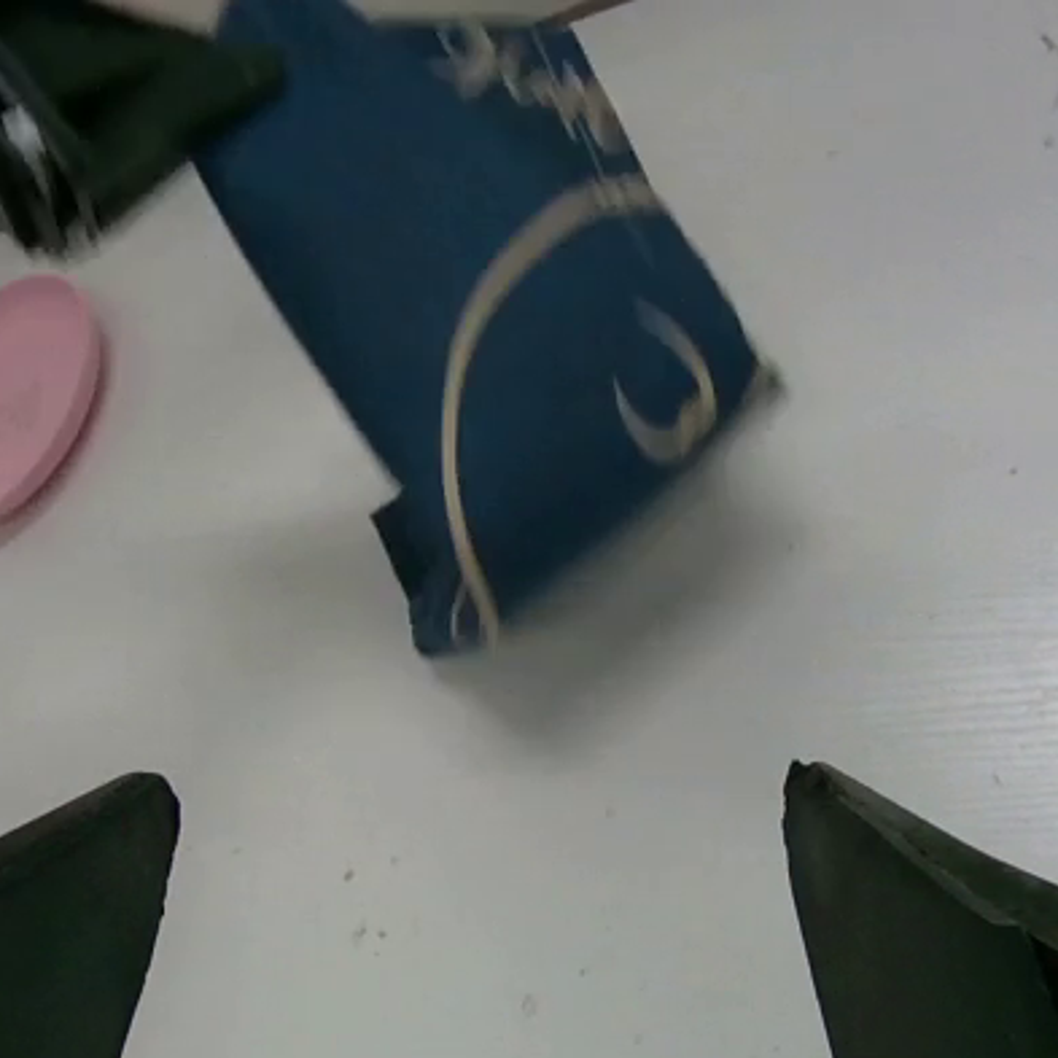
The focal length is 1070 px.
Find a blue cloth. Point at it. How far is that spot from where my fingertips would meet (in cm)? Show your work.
Where the fingertips would meet: pixel (476, 791), depth ≈ 14.9 cm
Blue cloth: pixel (450, 227), depth ≈ 33.6 cm
Ahead = object depth − fingertip depth = 33.6 − 14.9 = 18.7 cm
Right of the fingertips ≈ -1.5 cm
Down from the fingertips ≈ -15.4 cm
Total distance = √(ahead² + right² + down²) = √(18.7² + (-1.5)² + (-15.4)²) = 24.3 cm
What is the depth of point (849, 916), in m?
0.12
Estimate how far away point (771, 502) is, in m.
0.45
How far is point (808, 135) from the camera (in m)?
0.50
